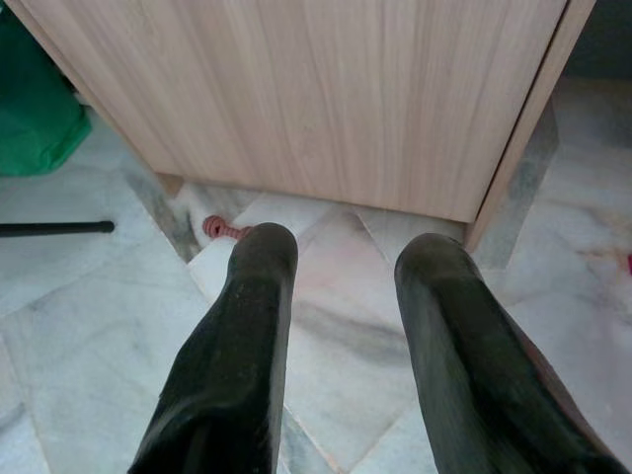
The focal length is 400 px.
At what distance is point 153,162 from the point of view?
0.691 m

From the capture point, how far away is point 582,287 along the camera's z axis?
0.616m

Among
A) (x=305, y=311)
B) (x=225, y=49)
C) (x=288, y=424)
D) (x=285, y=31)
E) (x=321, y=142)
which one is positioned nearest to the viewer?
(x=285, y=31)

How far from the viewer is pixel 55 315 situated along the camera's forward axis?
0.712m

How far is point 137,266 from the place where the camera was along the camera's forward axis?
73.4cm

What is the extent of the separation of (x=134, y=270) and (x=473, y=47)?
64.6 centimetres

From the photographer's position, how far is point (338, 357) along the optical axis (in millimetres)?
607

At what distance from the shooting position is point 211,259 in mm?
717

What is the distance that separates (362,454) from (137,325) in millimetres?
416

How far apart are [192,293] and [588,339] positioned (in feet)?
2.030

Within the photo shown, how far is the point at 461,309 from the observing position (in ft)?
0.225

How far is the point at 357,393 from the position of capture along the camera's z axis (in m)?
0.579

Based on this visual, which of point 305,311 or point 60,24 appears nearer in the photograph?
point 60,24

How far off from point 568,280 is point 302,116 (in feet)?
1.578

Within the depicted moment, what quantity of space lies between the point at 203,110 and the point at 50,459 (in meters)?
0.556

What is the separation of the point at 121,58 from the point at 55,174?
0.524m

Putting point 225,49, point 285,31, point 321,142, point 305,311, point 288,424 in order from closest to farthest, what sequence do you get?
point 285,31
point 225,49
point 321,142
point 288,424
point 305,311

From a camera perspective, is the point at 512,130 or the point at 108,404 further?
the point at 108,404

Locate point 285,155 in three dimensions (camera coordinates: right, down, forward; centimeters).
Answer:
(-4.6, -11.5, 56.1)

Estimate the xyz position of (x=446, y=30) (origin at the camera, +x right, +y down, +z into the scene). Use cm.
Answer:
(10.7, -17.4, 33.4)

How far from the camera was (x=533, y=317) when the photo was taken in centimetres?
60.2

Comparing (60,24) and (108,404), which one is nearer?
(60,24)

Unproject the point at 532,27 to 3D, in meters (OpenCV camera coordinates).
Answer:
(0.167, -0.165, 0.312)
